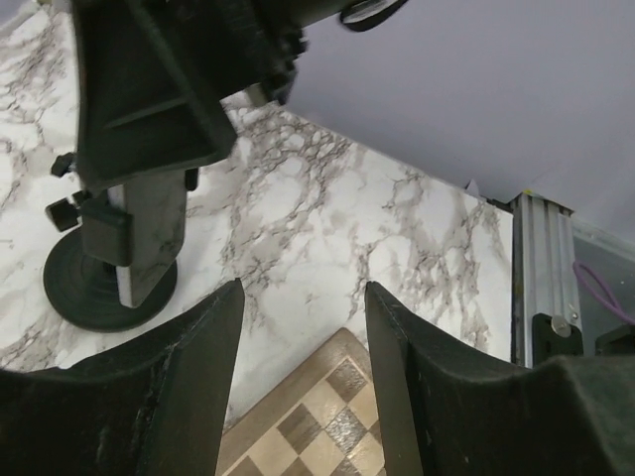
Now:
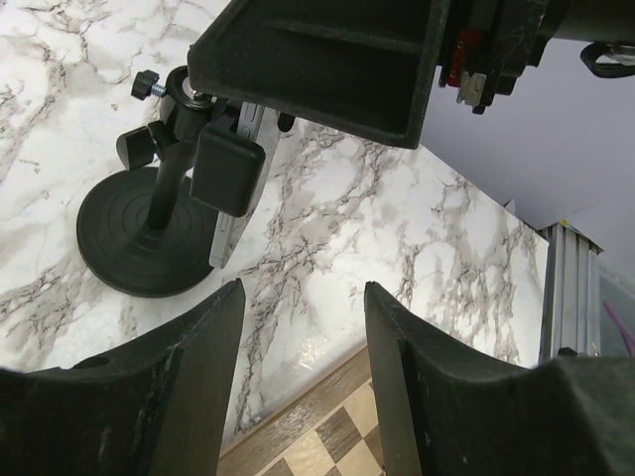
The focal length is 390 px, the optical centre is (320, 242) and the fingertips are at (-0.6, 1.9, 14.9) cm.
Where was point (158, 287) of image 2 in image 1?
[123, 322]
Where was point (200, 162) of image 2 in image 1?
[83, 230]
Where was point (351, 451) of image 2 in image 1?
[313, 442]
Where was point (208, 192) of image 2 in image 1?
[99, 253]
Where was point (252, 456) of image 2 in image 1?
[220, 457]
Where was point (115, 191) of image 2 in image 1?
[70, 250]
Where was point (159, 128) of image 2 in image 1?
[80, 197]
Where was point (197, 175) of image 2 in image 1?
[84, 239]
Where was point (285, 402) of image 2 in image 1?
[249, 406]
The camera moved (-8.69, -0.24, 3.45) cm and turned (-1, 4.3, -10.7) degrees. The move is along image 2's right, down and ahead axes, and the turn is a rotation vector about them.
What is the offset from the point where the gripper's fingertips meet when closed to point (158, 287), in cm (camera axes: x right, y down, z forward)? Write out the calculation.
Same point in image 1: (123, 322)
Lens distortion: small
With the camera's turn undone = (123, 322) rotated by (1, -4.3, 10.7) degrees = (74, 276)
Parallax in x = 74 - 158 = -84 px
Pixels from centre = 74 - 320 = -246 px
Depth = (focal length · move right - pixels from centre · move ahead) / parallax = (390 · (-8.69) - (-246) · 3.45) / (-84) = (-3389.1 - (-848.7)) / (-84) = -2540.4 / (-84) = 30.2 cm
Right of the camera = (x - centre x) · depth / focal length = (158 - 320) · 30.2 / 390 = -12.5 cm
Down from the camera = (y - centre y) · depth / focal length = (287 - 242) · 30.2 / 390 = 3.5 cm
Offset = (right, down, depth) - fingertips = (-12.5, 3.5, 30.2) - (-0.6, 1.9, 14.9) = (-11.9, 1.6, 15.3) cm
Is that point where the fingertips would close? no
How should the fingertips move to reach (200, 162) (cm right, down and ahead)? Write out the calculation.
Same point in image 1: (83, 230)
Lens distortion: small
With the camera's turn undone = (83, 230) rotated by (1, -4.3, 10.7) degrees = (48, 174)
Parallax in x = 48 - 200 = -152 px
Pixels from centre = 48 - 320 = -272 px
Depth = (focal length · move right - pixels from centre · move ahead) / parallax = (390 · (-8.69) - (-272) · 3.45) / (-152) = (-3389.1 - (-938.4)) / (-152) = -2450.7 / (-152) = 16.1 cm
Right of the camera = (x - centre x) · depth / focal length = (200 - 320) · 16.1 / 390 = -5.0 cm
Down from the camera = (y - centre y) · depth / focal length = (162 - 242) · 16.1 / 390 = -3.3 cm
Offset = (right, down, depth) - fingertips = (-5.0, -3.3, 16.1) - (-0.6, 1.9, 14.9) = (-4.4, -5.2, 1.2) cm
Is that point where the fingertips would close? no
